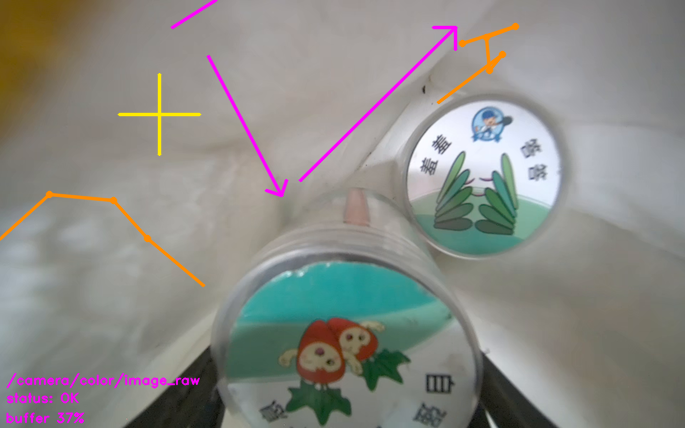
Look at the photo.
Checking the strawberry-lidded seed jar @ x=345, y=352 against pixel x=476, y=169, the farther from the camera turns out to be pixel x=476, y=169.
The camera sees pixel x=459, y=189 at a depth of 123 millimetres.
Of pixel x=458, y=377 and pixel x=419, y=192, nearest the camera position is pixel x=458, y=377.
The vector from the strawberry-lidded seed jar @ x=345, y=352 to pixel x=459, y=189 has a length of 94 millimetres.
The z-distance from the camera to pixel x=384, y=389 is 71 millimetres.
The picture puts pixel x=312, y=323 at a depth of 68 millimetres.
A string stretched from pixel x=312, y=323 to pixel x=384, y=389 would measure 28 millimetres.
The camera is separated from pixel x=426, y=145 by 121 millimetres.
